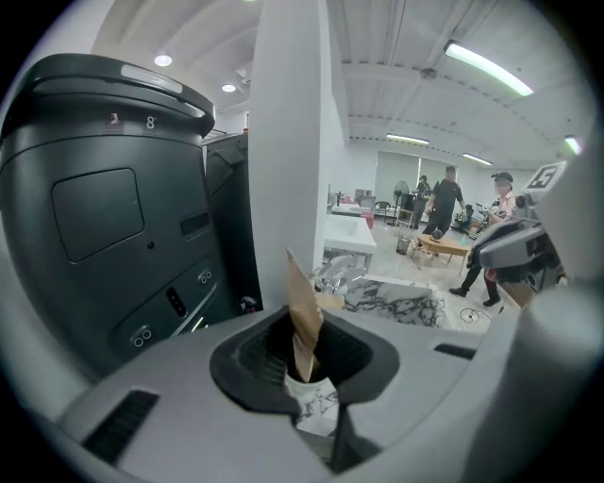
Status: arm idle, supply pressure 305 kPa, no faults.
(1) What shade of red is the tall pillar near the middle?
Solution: It's white, not red.
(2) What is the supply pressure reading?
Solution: 305 kPa
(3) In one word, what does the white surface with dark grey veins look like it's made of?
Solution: Marble
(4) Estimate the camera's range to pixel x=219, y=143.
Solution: Somewhere near 57.1 cm.
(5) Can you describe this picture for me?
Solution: A fisheye view shows a gripper in front with a thin tan piece sticking up from it, a large dark machine on the left, and people standing in a bright room in the background.
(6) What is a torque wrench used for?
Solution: It tightens bolts or nuts to a set amount of torque.
